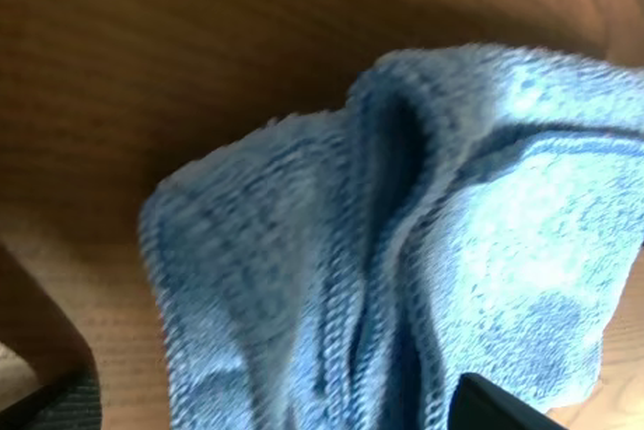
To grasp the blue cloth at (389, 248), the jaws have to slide right.
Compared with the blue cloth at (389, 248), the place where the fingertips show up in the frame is lower.
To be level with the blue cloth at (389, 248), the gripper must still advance 0.02 m.
